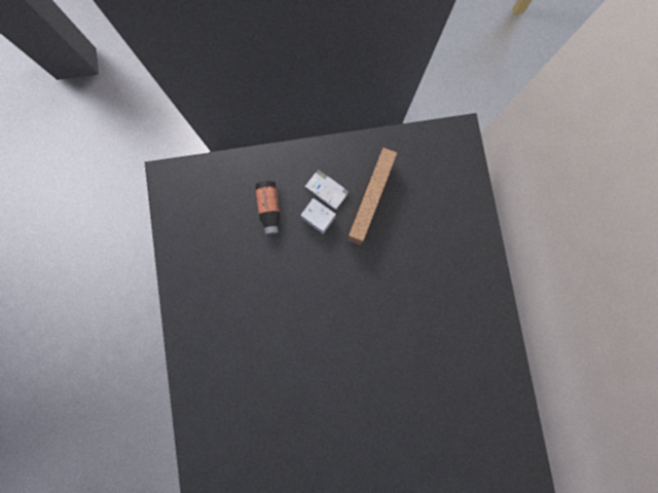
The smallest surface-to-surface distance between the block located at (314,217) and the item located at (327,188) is 1.7 cm.
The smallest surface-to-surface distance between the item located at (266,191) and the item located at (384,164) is 16.2 cm.
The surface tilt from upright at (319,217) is 90 deg.
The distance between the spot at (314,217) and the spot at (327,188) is 8.7 cm.
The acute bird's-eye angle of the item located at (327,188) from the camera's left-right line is 37 deg.
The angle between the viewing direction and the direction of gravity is 7 deg.
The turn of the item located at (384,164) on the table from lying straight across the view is 69 deg.
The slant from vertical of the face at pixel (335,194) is 90 deg.
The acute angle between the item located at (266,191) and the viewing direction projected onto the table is 12 deg.
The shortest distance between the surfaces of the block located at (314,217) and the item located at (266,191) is 5.0 cm.
